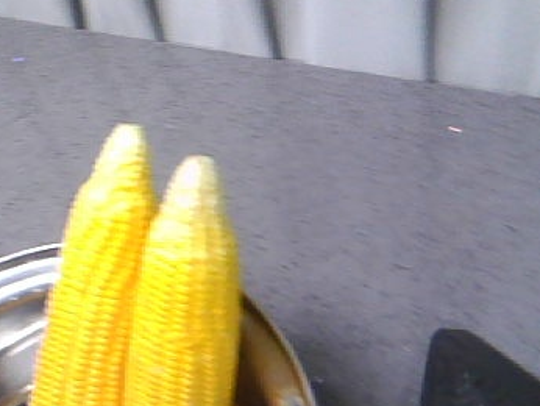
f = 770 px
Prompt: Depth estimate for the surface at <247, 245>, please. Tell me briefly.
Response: Depth: 54.4cm.

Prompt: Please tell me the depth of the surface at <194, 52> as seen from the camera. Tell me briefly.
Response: Depth: 70.3cm.

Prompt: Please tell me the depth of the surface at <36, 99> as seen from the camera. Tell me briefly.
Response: Around 68.8cm.

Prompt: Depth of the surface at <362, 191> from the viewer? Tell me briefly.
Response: 56.6cm, roughly.

